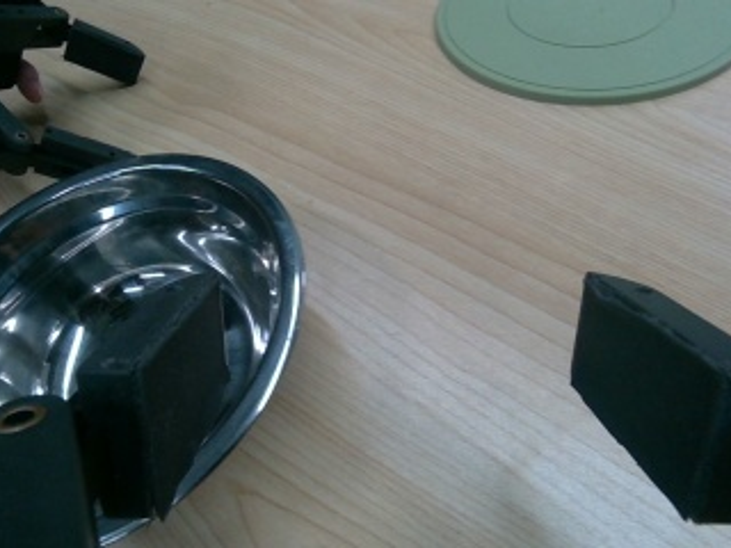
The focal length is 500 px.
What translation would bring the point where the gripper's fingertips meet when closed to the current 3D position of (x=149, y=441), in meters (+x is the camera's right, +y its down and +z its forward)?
(-0.035, 0.016, -0.047)

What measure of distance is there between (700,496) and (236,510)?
0.13 meters

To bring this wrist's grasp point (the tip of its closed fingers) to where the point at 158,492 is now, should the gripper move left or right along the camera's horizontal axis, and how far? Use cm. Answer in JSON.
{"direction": "left", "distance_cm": 3.5}

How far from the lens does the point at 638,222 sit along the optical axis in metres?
0.19

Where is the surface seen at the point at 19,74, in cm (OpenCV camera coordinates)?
(-19.7, -11.4, 27.6)

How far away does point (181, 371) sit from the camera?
0.07 meters

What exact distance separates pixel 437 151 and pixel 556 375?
11.6cm

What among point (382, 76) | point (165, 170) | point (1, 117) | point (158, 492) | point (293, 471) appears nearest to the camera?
point (158, 492)

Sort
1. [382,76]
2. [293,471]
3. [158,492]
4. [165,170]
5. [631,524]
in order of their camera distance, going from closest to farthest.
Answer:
[158,492]
[631,524]
[293,471]
[165,170]
[382,76]

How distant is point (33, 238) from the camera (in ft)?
0.60

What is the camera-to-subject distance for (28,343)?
182mm

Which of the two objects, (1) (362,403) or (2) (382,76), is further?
(2) (382,76)

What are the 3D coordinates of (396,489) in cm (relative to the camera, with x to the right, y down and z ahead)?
(0.9, 6.5, 15.1)

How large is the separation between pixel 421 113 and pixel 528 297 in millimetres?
116

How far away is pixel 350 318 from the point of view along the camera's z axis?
0.19 metres

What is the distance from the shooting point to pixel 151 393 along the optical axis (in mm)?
66

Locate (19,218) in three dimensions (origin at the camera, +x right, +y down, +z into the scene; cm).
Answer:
(-12.8, -2.1, 17.9)

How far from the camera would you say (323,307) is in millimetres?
191

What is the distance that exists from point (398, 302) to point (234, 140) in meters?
0.13

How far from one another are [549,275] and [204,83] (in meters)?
0.23

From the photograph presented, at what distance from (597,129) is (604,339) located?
0.538 feet

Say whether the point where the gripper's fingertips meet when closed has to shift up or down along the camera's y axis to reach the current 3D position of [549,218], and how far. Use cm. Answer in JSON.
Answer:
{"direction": "up", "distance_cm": 2.9}

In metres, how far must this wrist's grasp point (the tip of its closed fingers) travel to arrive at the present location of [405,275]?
0.08

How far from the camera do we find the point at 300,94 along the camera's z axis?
0.27 meters

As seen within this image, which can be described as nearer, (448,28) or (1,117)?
(1,117)

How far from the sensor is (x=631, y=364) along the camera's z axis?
0.08 m
